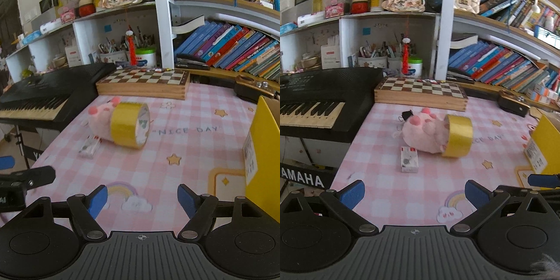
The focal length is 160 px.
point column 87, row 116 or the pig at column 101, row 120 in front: The pig at column 101, row 120
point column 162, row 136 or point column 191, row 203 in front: Point column 191, row 203
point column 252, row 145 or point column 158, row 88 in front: Point column 252, row 145
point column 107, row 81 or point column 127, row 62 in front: Point column 107, row 81
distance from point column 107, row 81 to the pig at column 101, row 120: 0.258m
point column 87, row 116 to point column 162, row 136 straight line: 0.229m
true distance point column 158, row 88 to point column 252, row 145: 0.300m
